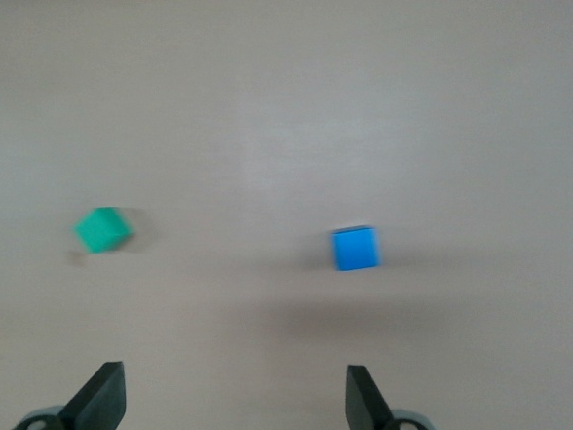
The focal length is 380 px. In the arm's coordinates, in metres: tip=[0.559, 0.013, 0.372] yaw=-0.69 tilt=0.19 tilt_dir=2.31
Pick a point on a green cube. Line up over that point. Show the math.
Green cube: pixel (103, 229)
Spot straight below the gripper: (304, 254)
Gap right in the picture ≈ -0.277 m
Gap up in the picture ≈ 0.039 m
Picture right, in the arm's axes = (cos(yaw), sin(yaw)) = (cos(-0.69), sin(-0.69)) = (0.771, -0.637)
Picture up, in the arm's axes = (-sin(yaw), cos(yaw)) = (0.637, 0.771)
Move = gap right · picture right + gap up · picture up = -0.277 · (0.771, -0.637) + 0.039 · (0.637, 0.771) = (-0.189, 0.207) m
Target = tip + move = (0.559, 0.013) + (-0.189, 0.207) = (0.370, 0.220) m
Distance to move = √((-0.189)² + 0.207²) = 0.280 m
Already lined up (within 0.02 m)? 0.280 ≥ 0.02, so no
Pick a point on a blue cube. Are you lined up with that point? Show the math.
Blue cube: pixel (355, 244)
Spot straight below the gripper: (304, 254)
Gap right in the picture ≈ 0.067 m
Gap up in the picture ≈ 0.020 m
Picture right, in the arm's axes = (cos(yaw), sin(yaw)) = (cos(-0.69), sin(-0.69)) = (0.771, -0.637)
Picture up, in the arm's axes = (-sin(yaw), cos(yaw)) = (0.637, 0.771)
Move = gap right · picture right + gap up · picture up = 0.067 · (0.771, -0.637) + 0.020 · (0.637, 0.771) = (0.064, -0.027) m
Target = tip + move = (0.559, 0.013) + (0.064, -0.027) = (0.623, -0.014) m
Distance to move = √(0.064² + (-0.027)²) = 0.069 m
Lined up (within 0.02 m)? 0.069 ≥ 0.02, so no
